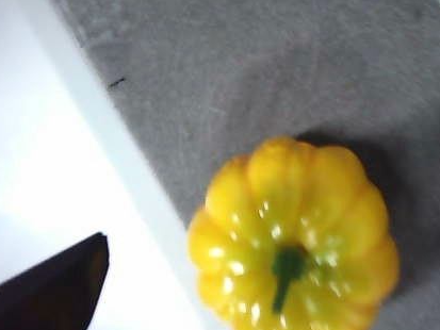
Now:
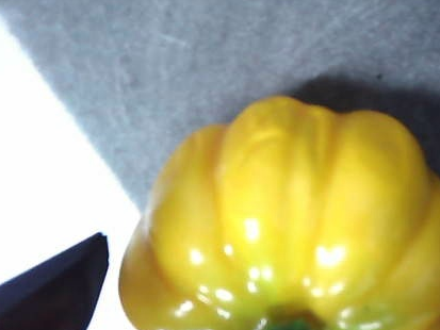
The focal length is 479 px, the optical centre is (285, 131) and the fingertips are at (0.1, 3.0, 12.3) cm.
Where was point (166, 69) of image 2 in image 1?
[211, 129]
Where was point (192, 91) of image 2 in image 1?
[226, 142]
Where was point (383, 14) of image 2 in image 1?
[341, 95]
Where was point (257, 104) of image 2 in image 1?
[270, 139]
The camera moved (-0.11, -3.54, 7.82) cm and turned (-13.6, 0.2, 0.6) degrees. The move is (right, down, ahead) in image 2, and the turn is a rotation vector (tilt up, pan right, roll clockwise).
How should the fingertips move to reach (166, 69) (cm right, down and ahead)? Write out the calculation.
Match in image 1: (211, 129)
Lens distortion: small
With the camera's turn undone = (211, 129) rotated by (13.6, -0.2, -0.6) degrees = (206, 14)
Shift in y = 14 - 69 = -55 px
Pixels from centre = 14 - 131 = -117 px
Depth = (focal length × move down - pixels from centre × move ahead) / shift = (479 × (-3.54) - (-117) × 7.82) / (-55) = (-1695.66 - (-914.94)) / (-55) = -780.72 / (-55) = 14.2 cm
Right of the camera = (x - centre x) × depth / focal length = (166 - 285) × 14.2 / 479 = -3.5 cm
Down from the camera = (y - centre y) × depth / focal length = (69 - 131) × 14.2 / 479 = -1.8 cm
From the fingertips = (right, down, depth) - fingertips = (-3.5, -1.8, 14.2) - (0.1, 3.0, 12.3) = (-3.6, -4.8, 1.9) cm
Would closing now pinch that exact spot? no
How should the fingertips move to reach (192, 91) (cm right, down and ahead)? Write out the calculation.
Match in image 1: (226, 142)
Lens distortion: small
With the camera's turn undone = (226, 142) rotated by (13.6, -0.2, -0.6) degrees = (222, 27)
Shift in y = 27 - 91 = -64 px
Pixels from centre = 27 - 131 = -104 px
Depth = (focal length × move down - pixels from centre × move ahead) / shift = (479 × (-3.54) - (-104) × 7.82) / (-64) = (-1695.66 - (-813.28)) / (-64) = -882.38 / (-64) = 13.8 cm
Right of the camera = (x - centre x) × depth / focal length = (192 - 285) × 13.8 / 479 = -2.7 cm
Down from the camera = (y - centre y) × depth / focal length = (91 - 131) × 13.8 / 479 = -1.2 cm
From the fingertips = (right, down, depth) - fingertips = (-2.7, -1.2, 13.8) - (0.1, 3.0, 12.3) = (-2.8, -4.2, 1.5) cm
Would closing now pinch that exact spot? no
